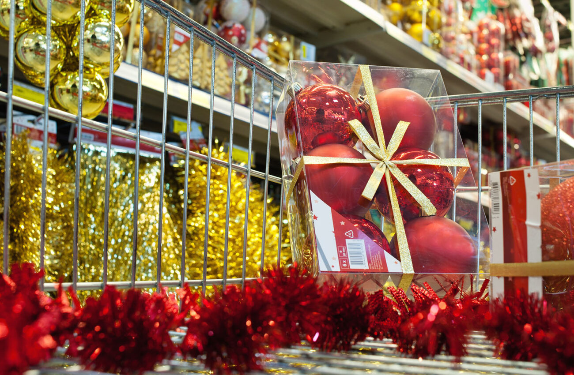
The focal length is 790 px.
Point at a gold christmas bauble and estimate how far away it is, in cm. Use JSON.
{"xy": [38, 53], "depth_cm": 101.5}
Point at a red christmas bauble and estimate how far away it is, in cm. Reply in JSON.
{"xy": [439, 246], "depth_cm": 93.1}
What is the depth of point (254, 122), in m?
1.505
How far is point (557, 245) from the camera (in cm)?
78.7
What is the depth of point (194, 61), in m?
1.425
